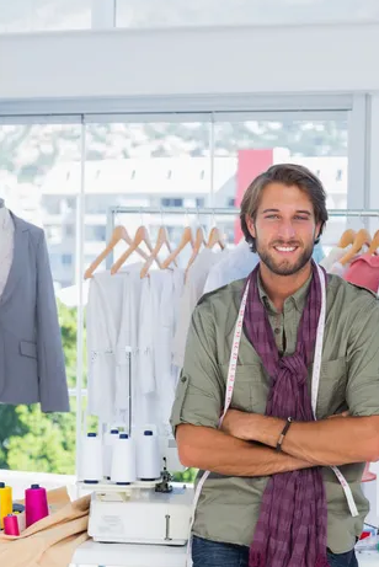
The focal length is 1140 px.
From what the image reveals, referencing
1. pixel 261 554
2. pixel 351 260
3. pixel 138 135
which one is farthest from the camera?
pixel 138 135

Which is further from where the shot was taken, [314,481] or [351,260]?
[351,260]

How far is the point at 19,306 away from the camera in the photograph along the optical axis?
4707 mm

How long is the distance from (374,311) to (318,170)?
2.31m

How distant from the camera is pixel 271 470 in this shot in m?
2.61

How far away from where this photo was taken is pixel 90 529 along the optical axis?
2.90 meters

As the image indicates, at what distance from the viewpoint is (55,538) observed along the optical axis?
9.47 feet

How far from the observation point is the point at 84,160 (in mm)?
5166

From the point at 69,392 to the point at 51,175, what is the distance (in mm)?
995

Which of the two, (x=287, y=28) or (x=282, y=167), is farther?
(x=287, y=28)

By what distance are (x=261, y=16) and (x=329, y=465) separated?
9.26ft

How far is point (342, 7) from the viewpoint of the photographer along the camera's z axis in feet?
16.0

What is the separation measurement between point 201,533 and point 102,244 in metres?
2.66

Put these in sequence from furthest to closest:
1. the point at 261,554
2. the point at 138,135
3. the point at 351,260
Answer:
the point at 138,135, the point at 351,260, the point at 261,554

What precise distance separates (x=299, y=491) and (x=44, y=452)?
2778mm

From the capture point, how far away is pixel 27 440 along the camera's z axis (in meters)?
5.22

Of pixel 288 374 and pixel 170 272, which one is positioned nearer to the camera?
pixel 288 374

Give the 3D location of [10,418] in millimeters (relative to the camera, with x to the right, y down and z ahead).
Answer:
(-825, 623, 5236)

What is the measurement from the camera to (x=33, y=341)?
475 cm

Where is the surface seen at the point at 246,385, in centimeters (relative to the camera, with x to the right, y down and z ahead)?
(14, 24, 269)

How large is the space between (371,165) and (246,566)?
2575 millimetres

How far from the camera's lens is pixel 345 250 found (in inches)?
169

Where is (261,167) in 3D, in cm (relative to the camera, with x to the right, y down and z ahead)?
(31, -51, 500)
